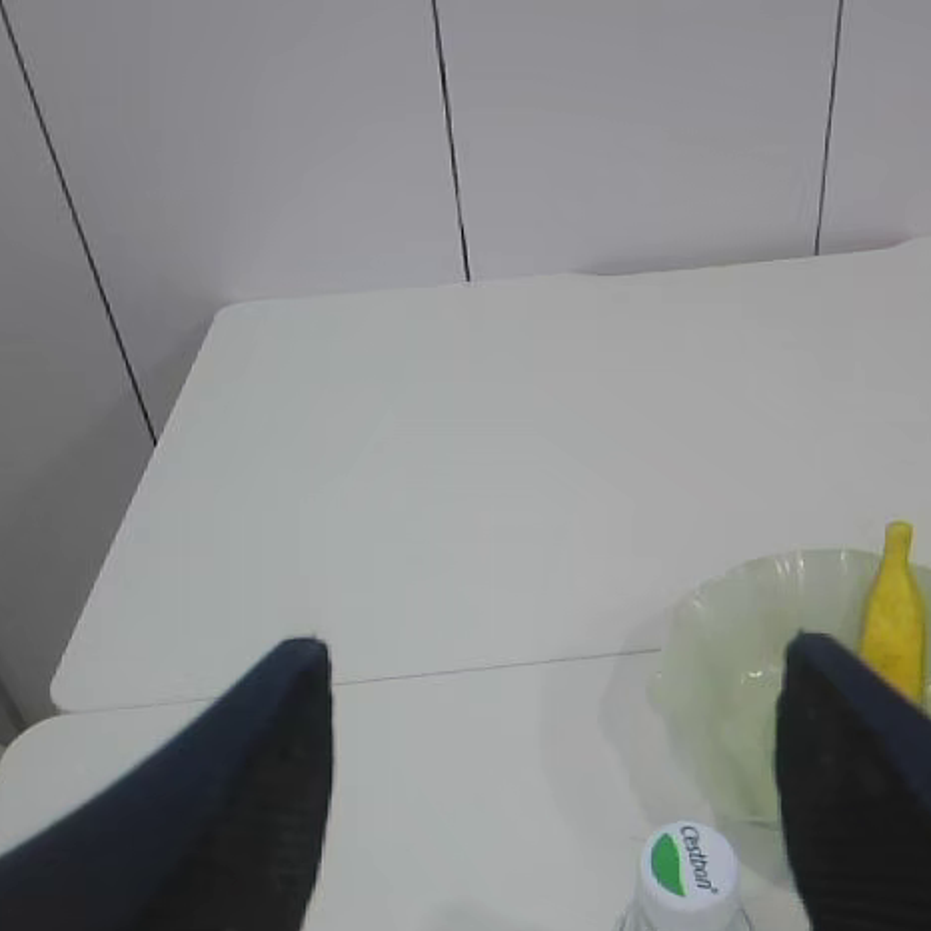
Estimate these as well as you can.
left-right and up-down from the gripper's centerline to the bottle cap at pixel (688, 866) - Right by 4.4 centimetres and down by 15.7 centimetres
TCP to the bottle cap at pixel (688, 866) along tool axis - 13.8 centimetres
